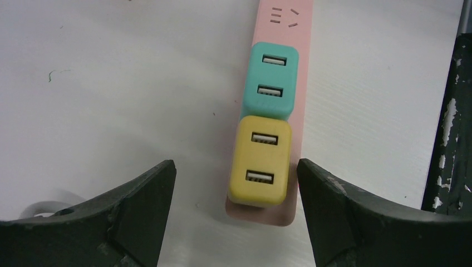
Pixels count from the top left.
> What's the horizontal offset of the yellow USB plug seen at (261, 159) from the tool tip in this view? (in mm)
Right: 11 millimetres.
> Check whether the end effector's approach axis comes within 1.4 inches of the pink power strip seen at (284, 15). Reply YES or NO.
NO.
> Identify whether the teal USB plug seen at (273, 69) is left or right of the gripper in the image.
Right.
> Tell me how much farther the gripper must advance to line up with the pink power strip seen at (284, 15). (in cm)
11.2 centimetres.
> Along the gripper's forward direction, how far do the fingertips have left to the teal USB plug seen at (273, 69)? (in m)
0.021 metres.
